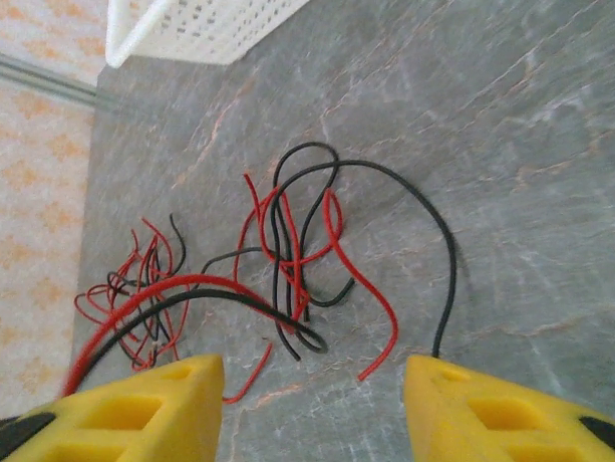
Camera-wise, the surface at (582, 200) or the surface at (465, 400), which is closer?
The surface at (465, 400)
Not the pixel distance, the real one: how far is the surface at (97, 203) from the surface at (174, 152) in centimeters?
28.0 cm
Find the depth of the surface at (174, 152). I need it in centimeters.
46.4 cm
Find the depth of the surface at (394, 260). I need it in centimeters.
22.8 cm
Distance of the surface at (97, 203) from the lens in centimeters?
65.9 cm
